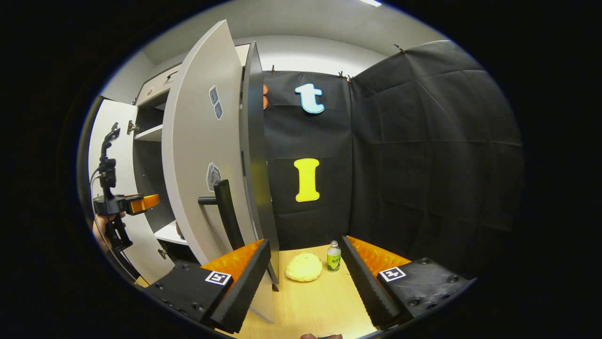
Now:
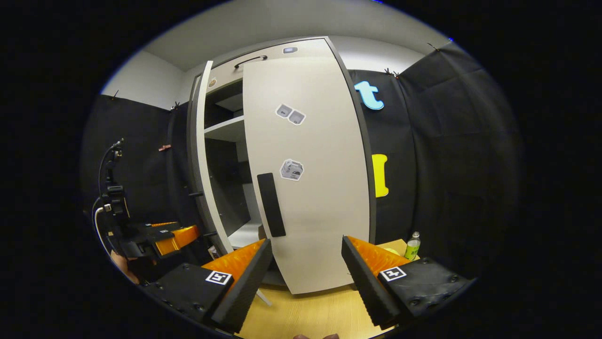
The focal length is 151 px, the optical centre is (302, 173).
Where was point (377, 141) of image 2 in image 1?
[307, 146]
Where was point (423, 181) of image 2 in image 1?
[358, 187]
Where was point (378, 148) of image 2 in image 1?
[309, 152]
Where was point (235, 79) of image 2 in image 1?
[165, 89]
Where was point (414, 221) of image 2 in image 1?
[350, 226]
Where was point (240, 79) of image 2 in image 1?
[167, 89]
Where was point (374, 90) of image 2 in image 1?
[318, 93]
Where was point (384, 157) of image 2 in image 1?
[316, 162]
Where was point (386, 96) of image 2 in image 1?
[330, 100]
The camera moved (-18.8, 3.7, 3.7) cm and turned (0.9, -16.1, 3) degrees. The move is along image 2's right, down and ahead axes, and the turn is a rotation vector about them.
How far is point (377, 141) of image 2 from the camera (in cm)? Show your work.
Same point in image 1: (307, 146)
Lens distortion: too large to triangulate
Depth ≈ 89.1 cm
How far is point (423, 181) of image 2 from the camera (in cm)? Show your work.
Same point in image 1: (358, 187)
Lens distortion: too large to triangulate
Depth ≈ 81.0 cm
